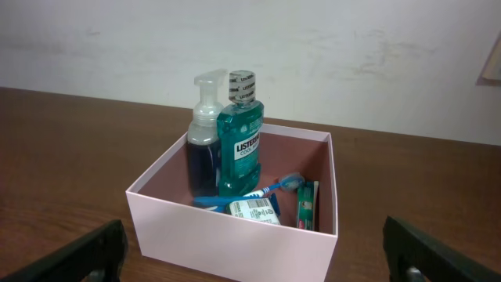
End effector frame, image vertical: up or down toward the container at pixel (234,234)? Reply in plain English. In image space, the end effector points at the container at pixel (234,234) after moving down.
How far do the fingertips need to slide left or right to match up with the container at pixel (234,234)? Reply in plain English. The sideways correction needed to align the end effector with the container at pixel (234,234) is 1.3 centimeters to the left.
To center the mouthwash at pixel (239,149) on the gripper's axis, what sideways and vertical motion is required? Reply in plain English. The in-plane displacement from the gripper axis to the mouthwash at pixel (239,149) amounts to 1.2 centimeters to the left and 7.3 centimeters down.
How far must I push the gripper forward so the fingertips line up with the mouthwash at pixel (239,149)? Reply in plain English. The remaining forward travel before the fingers are even with the mouthwash at pixel (239,149) is 21.6 centimeters.
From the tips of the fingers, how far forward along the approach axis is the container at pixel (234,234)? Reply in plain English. Along the tool axis, the container at pixel (234,234) sits beyond the tool tip by 9.7 centimeters.
